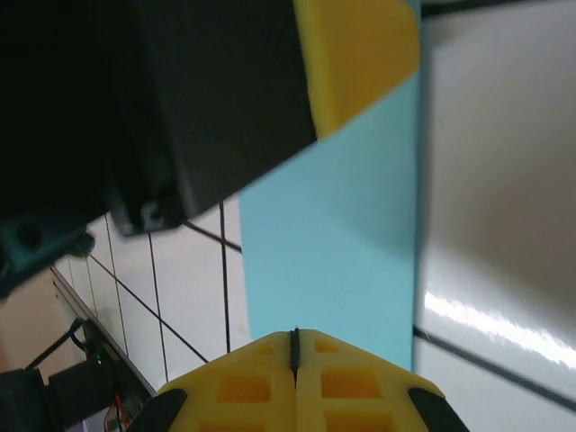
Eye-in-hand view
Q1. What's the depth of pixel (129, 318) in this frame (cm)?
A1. Roughly 36.3 cm

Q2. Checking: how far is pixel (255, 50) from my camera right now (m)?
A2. Roughly 0.067 m

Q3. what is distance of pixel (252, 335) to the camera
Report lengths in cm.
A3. Roughly 20.0 cm

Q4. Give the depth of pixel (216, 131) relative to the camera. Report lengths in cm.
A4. Roughly 7.0 cm

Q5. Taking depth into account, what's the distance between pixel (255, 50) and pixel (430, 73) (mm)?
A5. Roughly 59 mm

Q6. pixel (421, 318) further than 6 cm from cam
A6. Yes

